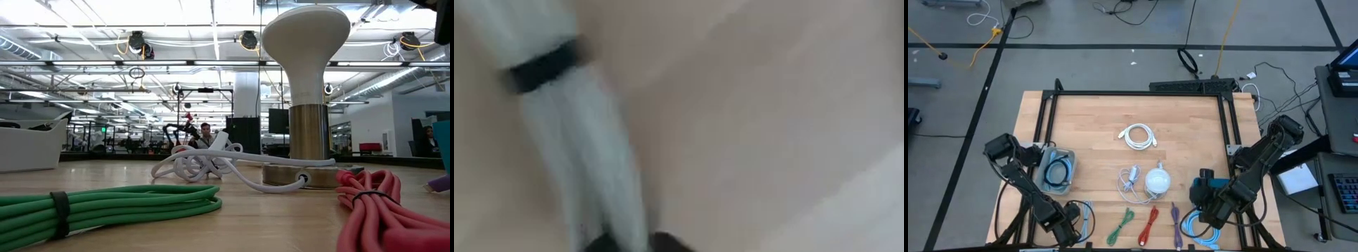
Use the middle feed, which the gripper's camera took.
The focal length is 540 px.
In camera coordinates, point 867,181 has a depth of 0.109 metres.
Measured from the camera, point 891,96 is 0.101 metres away.
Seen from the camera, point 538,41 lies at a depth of 0.083 metres.
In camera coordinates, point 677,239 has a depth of 0.102 metres.
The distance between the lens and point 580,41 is 0.084 metres.
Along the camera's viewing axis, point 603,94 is 0.089 metres out.
